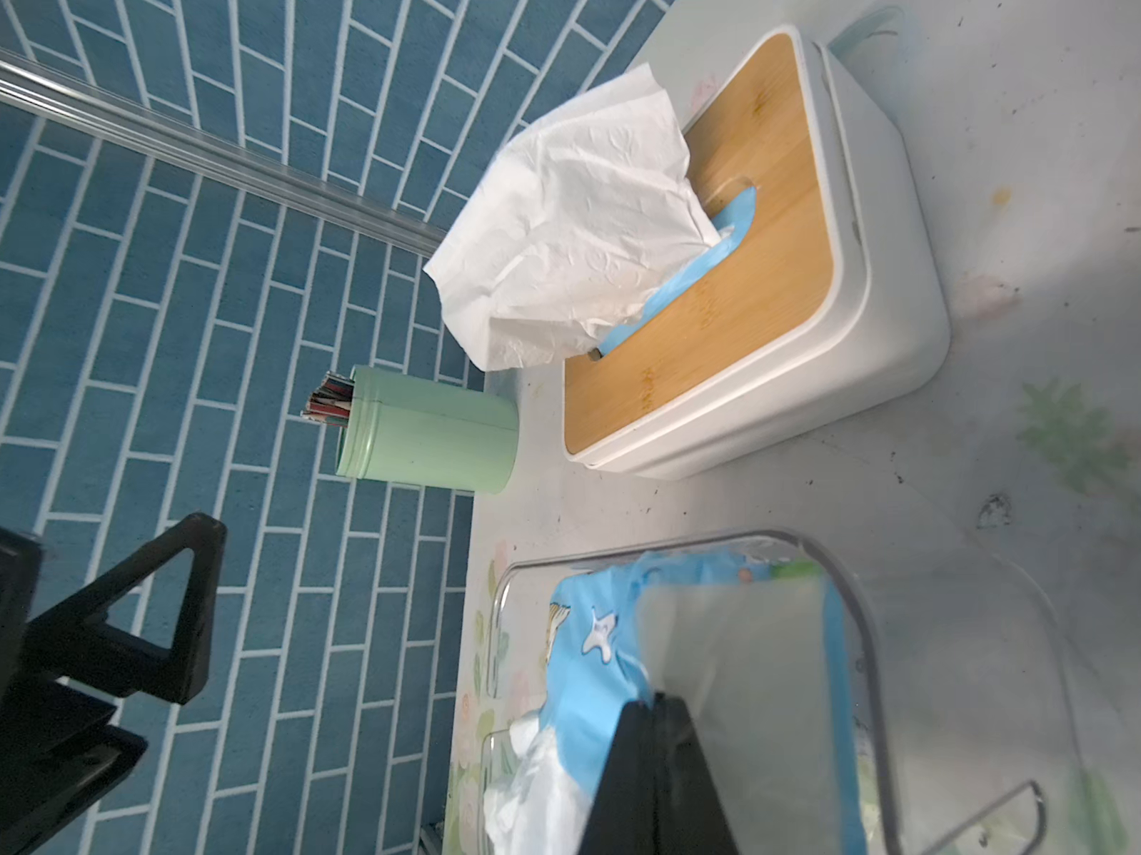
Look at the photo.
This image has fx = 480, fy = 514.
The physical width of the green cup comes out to 98mm.
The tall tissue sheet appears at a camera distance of 189mm.
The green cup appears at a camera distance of 465mm.
